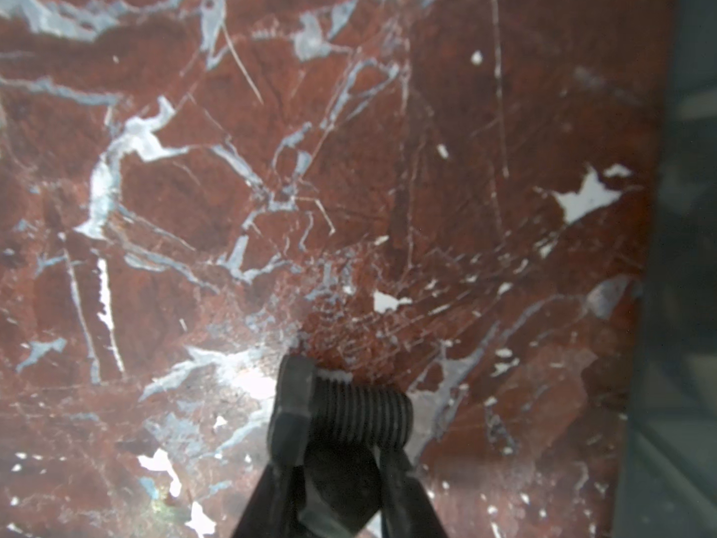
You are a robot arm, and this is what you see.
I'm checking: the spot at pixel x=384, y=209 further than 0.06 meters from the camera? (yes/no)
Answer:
yes
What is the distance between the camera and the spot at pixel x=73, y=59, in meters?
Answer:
roughly 0.077 meters
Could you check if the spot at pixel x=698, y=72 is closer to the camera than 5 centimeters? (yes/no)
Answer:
no
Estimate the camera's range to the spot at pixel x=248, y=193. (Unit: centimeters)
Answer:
roughly 8.2 centimeters
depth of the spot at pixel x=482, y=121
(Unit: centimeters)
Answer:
roughly 7.6 centimeters
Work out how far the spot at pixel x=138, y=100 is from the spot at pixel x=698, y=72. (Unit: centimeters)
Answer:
roughly 11.7 centimeters
